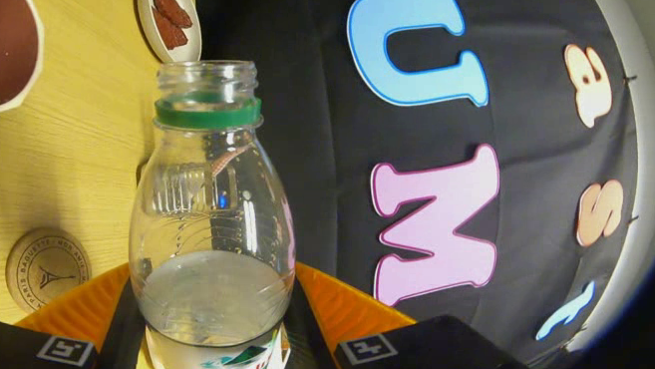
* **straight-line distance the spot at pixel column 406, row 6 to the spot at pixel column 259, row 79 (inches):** 15.8
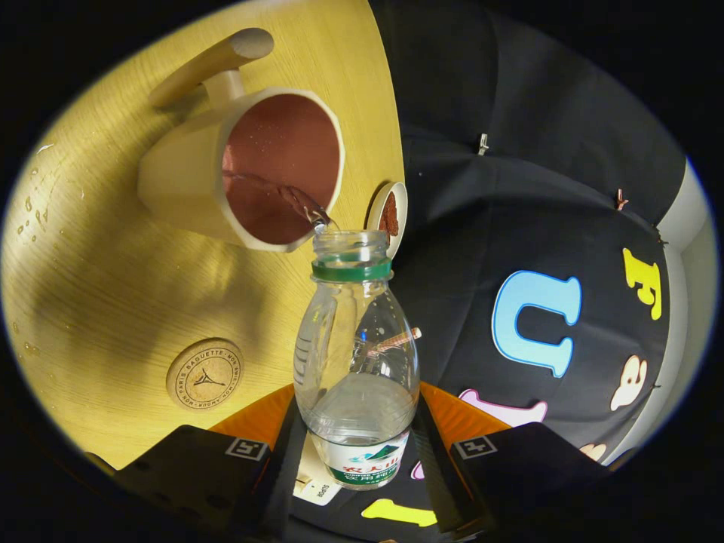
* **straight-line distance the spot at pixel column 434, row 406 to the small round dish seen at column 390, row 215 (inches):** 21.7
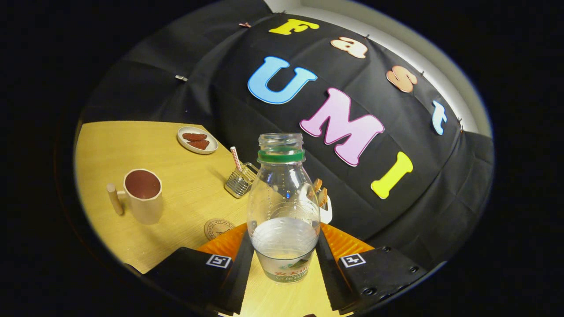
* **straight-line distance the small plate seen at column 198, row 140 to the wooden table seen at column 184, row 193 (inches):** 15.5
